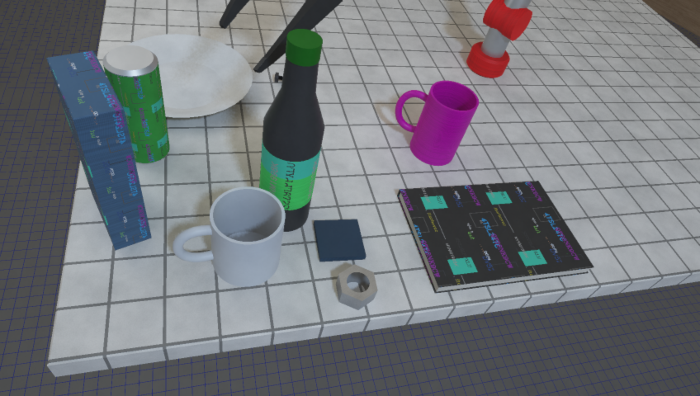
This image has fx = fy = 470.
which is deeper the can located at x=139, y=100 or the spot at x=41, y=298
the spot at x=41, y=298
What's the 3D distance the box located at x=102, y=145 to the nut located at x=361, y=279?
281 mm
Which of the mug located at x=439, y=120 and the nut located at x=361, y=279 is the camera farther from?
the mug
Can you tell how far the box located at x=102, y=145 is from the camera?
393 mm
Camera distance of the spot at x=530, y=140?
751 mm
